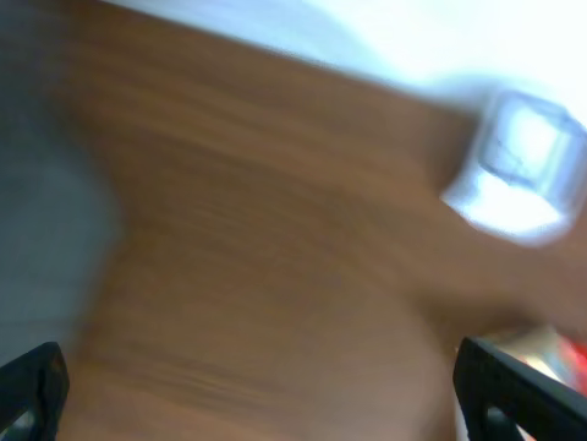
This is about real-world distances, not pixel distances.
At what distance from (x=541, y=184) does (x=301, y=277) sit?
0.27 m

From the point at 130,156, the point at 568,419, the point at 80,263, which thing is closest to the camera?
the point at 568,419

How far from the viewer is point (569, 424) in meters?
0.07

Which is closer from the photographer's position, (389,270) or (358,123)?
(389,270)

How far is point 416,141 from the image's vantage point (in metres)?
0.50

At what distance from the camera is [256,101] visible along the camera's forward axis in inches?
19.26

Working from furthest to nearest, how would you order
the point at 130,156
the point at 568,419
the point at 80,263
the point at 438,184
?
the point at 438,184
the point at 130,156
the point at 80,263
the point at 568,419

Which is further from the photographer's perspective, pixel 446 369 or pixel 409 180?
pixel 409 180

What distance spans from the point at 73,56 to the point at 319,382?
0.49m

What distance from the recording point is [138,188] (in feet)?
1.47

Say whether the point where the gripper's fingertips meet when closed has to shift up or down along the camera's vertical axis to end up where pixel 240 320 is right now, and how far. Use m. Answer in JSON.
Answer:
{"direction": "down", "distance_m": 0.073}

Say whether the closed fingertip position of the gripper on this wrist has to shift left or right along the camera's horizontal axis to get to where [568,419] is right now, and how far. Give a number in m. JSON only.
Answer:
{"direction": "right", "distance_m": 0.052}

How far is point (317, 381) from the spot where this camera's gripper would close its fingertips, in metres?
0.35

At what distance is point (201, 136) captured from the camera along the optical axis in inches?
18.54

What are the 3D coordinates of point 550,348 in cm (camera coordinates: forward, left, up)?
(40.0, -24.9, -12.4)

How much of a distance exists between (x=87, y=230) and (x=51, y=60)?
22.8 cm

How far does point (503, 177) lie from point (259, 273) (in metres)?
0.27

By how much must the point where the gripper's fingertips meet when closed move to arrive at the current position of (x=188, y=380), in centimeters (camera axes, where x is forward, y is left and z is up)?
(31.0, 10.1, -13.2)

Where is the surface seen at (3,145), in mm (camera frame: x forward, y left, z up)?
(441, 342, 89)

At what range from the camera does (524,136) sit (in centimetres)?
42.2

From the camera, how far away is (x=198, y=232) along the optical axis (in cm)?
44.3

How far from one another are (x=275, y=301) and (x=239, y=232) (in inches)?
3.45

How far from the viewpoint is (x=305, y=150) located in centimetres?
48.0

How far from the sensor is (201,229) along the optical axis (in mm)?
444

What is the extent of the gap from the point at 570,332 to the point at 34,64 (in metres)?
0.71

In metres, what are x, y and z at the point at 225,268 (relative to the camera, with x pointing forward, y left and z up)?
(0.436, 0.076, -0.053)
